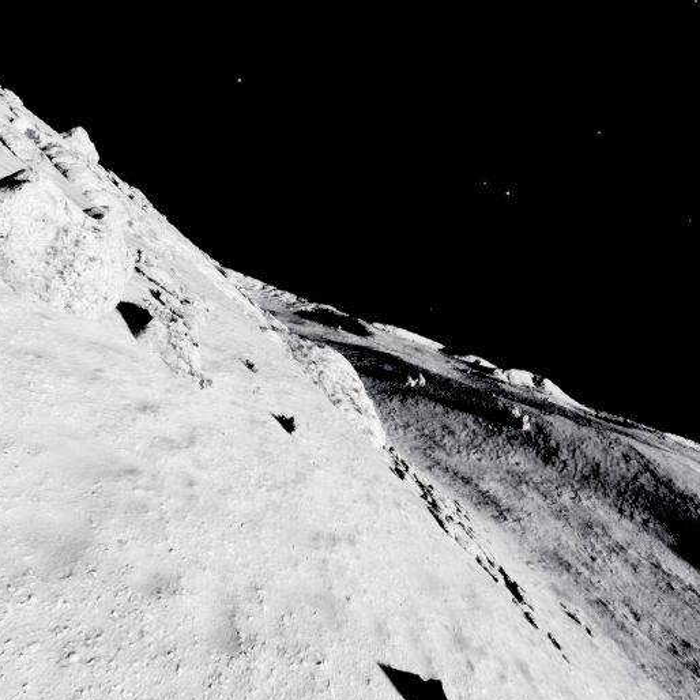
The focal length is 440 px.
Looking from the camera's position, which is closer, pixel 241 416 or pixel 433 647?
pixel 433 647

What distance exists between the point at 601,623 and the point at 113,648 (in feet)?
119

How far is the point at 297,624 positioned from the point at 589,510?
68.3 metres

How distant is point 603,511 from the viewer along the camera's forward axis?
64801mm

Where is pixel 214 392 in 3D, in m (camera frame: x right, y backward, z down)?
(-3.75, -11.87, 1.17)

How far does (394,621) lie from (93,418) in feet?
21.7

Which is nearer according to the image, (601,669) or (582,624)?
(601,669)

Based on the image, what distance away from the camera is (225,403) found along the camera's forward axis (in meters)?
11.8

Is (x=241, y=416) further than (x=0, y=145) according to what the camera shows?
No

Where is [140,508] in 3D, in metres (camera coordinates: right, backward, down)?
(-3.08, -6.36, 2.33)

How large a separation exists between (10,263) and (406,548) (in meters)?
11.7

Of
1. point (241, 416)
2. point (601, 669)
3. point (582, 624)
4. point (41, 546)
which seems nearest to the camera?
point (41, 546)

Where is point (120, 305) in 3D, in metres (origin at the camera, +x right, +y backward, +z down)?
(-6.66, -12.29, -1.28)

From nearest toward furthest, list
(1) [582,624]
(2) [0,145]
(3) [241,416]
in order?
(3) [241,416]
(2) [0,145]
(1) [582,624]

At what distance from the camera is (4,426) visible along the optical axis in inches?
230

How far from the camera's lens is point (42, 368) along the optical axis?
743cm

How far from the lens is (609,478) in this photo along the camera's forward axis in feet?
244

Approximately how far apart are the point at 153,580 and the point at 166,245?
22914 millimetres

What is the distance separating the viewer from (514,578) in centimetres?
2530

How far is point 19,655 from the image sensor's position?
387 centimetres

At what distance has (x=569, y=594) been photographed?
1325 inches

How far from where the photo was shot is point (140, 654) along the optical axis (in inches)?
182

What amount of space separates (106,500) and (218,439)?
149 inches
